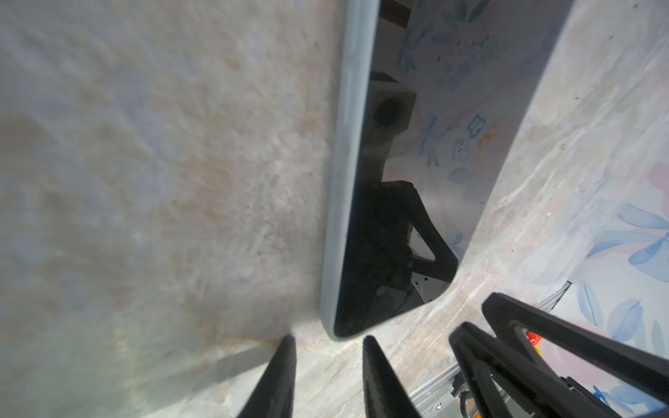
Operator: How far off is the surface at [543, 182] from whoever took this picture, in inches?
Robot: Estimated at 6.3 inches.
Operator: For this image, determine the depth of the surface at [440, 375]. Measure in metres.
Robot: The camera is 0.264 metres from the surface at [440, 375].
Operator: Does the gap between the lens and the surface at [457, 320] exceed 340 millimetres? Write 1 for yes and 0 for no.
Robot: 0
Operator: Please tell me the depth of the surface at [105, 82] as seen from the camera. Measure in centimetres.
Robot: 3.9 centimetres, roughly.
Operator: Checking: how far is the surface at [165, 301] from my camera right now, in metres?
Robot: Around 0.061 metres.
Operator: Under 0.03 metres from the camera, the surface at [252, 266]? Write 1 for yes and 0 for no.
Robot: 0
